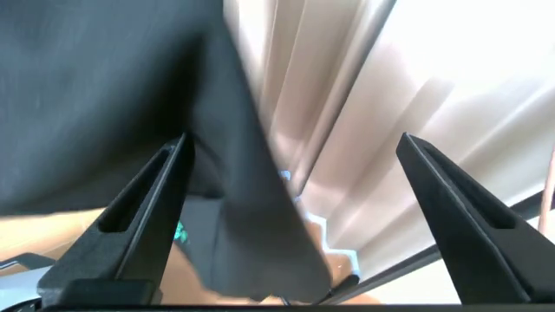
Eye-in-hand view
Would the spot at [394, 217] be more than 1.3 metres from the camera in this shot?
No
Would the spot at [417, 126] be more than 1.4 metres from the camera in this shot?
No
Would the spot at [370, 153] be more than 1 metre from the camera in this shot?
No
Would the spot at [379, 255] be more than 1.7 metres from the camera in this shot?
No
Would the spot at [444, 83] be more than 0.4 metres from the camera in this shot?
Yes
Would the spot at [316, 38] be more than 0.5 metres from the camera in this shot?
Yes
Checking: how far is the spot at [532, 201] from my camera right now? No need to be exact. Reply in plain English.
Along the camera's viewing axis, the spot at [532, 201] is 0.28 metres out.
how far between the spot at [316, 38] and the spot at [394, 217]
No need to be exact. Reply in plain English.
The estimated distance from the spot at [394, 217] to the spot at [316, 38] is 0.59 metres.
